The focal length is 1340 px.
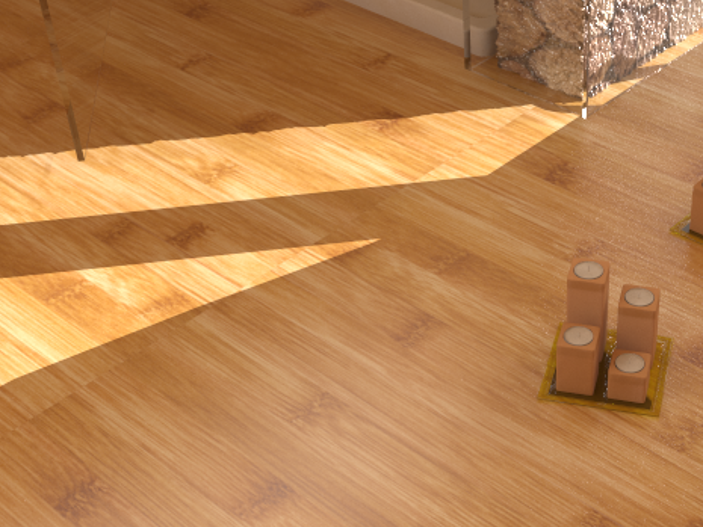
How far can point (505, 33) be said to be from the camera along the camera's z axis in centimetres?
208

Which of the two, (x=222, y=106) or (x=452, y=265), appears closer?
(x=452, y=265)

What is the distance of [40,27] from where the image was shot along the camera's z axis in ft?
7.94

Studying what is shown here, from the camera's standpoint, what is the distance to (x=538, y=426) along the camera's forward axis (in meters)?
1.52

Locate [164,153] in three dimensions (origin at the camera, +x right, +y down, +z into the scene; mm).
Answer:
(-283, -167, 2050)

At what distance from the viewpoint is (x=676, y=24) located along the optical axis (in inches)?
83.3

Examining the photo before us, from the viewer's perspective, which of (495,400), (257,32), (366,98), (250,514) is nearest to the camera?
(250,514)

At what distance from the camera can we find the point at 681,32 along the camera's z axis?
213 centimetres

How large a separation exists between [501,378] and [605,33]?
65cm

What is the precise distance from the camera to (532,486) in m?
1.44

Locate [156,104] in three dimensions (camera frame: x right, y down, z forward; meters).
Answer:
(-0.31, -0.25, 2.17)

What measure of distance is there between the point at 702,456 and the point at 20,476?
2.49ft

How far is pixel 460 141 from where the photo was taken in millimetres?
2012

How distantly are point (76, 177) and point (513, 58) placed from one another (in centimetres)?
69

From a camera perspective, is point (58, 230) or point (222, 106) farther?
point (222, 106)

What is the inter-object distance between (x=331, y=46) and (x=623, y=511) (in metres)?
1.13

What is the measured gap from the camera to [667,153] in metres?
1.94

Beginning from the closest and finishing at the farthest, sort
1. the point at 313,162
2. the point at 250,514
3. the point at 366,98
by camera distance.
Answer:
the point at 250,514 → the point at 313,162 → the point at 366,98

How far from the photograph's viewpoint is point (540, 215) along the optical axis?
1.84 meters

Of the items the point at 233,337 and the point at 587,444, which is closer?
the point at 587,444

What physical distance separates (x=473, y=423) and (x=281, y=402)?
0.23 metres

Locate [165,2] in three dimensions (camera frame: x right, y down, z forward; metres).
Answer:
(-0.34, -0.48, 2.47)

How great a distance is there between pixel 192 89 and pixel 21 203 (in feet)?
1.22
